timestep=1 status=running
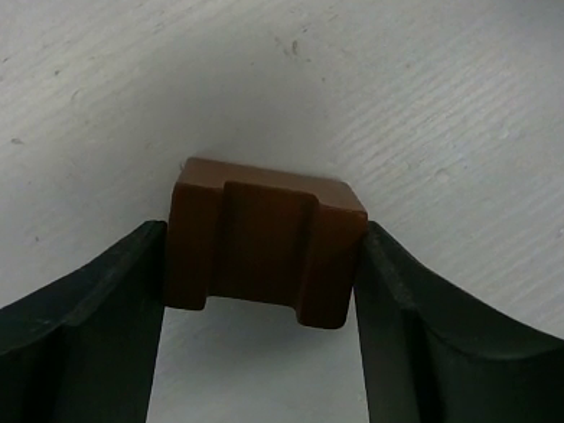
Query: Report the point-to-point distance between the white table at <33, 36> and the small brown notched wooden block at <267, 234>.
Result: roughly 8.1cm
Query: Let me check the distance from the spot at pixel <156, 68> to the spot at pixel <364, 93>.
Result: roughly 5.9cm
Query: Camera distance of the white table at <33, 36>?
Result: roughly 14.5cm
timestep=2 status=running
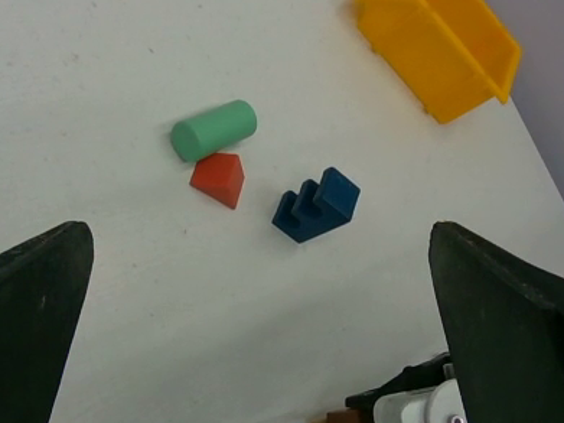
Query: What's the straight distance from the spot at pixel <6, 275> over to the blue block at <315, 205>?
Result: roughly 30.5cm
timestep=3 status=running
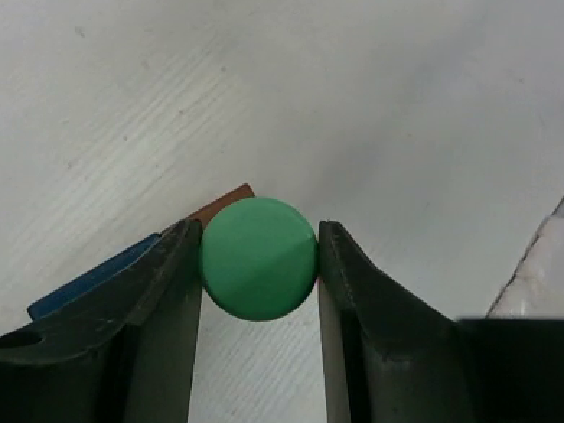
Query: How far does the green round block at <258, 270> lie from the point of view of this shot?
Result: roughly 14.1cm
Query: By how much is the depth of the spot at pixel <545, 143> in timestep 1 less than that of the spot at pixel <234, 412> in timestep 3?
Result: 12.0cm
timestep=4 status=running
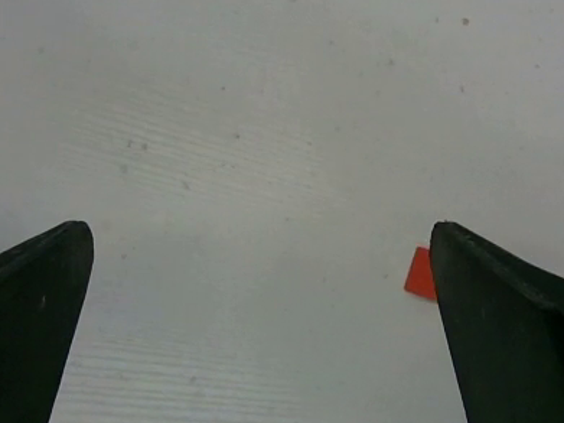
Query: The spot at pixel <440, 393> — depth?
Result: roughly 38.6cm
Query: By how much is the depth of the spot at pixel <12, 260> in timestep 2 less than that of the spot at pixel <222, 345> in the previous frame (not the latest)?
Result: 17.9cm
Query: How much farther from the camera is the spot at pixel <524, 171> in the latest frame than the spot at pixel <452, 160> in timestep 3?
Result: 7.0cm
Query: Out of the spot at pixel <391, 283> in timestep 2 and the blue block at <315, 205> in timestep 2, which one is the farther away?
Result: the spot at pixel <391, 283> in timestep 2
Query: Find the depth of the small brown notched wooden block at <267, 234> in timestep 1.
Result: roughly 14.1cm
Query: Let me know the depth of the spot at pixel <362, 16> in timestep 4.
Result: roughly 34.5cm
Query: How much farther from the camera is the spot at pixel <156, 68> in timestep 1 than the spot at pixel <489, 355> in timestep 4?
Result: 4.1cm
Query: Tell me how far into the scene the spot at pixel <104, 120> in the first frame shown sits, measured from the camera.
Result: roughly 15.3cm
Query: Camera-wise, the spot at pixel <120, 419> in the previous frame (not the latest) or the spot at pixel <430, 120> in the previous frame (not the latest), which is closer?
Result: the spot at pixel <120, 419> in the previous frame (not the latest)
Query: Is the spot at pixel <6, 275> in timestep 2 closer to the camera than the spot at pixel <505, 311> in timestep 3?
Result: yes
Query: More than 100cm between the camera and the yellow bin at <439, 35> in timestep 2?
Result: no
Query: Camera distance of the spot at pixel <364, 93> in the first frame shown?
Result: roughly 16.1cm
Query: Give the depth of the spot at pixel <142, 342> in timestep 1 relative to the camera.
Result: roughly 12.5cm
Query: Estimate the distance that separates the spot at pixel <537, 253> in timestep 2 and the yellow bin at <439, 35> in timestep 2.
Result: roughly 28.5cm
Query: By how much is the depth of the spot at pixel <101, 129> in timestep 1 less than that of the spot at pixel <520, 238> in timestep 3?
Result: 18.2cm
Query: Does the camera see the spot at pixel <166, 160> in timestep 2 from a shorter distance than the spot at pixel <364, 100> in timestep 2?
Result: yes
